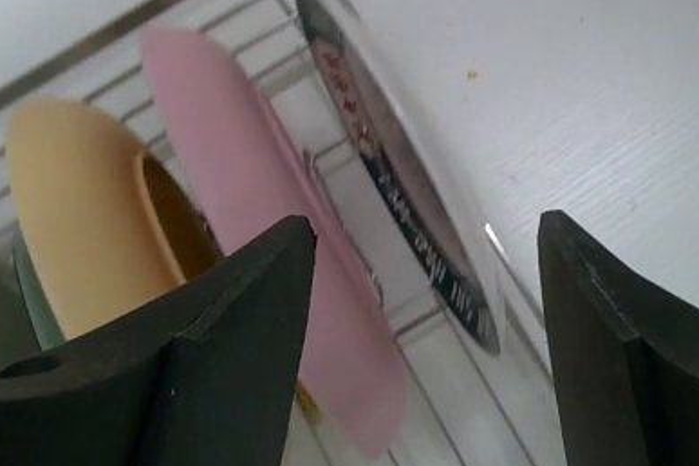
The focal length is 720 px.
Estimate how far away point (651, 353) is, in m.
0.07
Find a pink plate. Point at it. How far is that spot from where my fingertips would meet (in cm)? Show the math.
Where the fingertips would meet: pixel (424, 227), depth ≈ 14.9 cm
Pink plate: pixel (248, 174), depth ≈ 21.3 cm
Forward = object depth - fingertip depth = 21.3 - 14.9 = 6.4 cm
Right of the fingertips ≈ -5.5 cm
Down from the fingertips ≈ -0.8 cm
Straight-line distance = √(forward² + right² + down²) = √(6.4² + (-5.5)² + (-0.8)²) = 8.5 cm
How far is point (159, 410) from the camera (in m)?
0.07
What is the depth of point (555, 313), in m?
0.12
